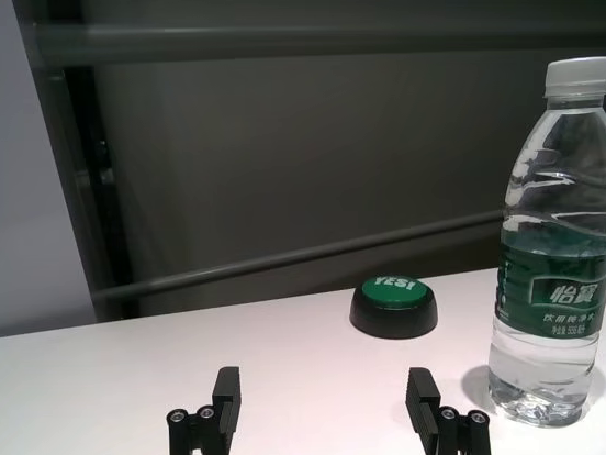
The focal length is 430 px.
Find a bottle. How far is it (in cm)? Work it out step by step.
Position in the image: (564, 197)
Endpoints: (539, 424), (580, 58)
Size in the image = sqrt((580 - 539)^2 + (424 - 58)^2) = 368 px
True size ≈ 22.3 cm
Distance = focal length * true size / size in the image = 430 * 22.3 / 368 = 26.1 cm
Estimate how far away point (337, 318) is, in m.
0.441
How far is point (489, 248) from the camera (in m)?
1.143
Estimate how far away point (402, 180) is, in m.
0.984
